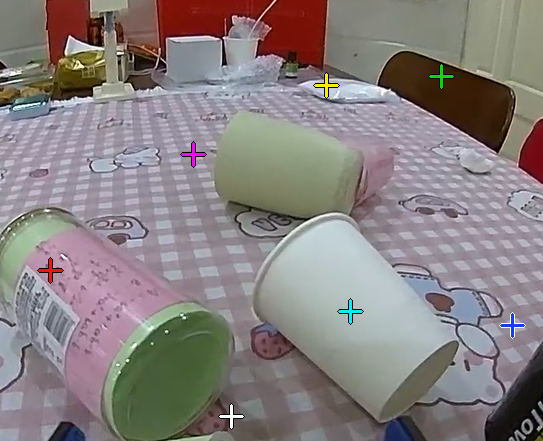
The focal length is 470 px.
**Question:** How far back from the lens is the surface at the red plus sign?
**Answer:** 19.2 cm

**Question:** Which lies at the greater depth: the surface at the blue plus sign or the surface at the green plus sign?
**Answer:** the surface at the green plus sign

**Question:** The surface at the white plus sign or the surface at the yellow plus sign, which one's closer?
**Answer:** the surface at the white plus sign

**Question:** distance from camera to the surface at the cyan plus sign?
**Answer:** 20.1 cm

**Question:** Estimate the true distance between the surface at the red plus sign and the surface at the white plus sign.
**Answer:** 10.8 cm

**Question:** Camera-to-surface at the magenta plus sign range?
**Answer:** 51.0 cm

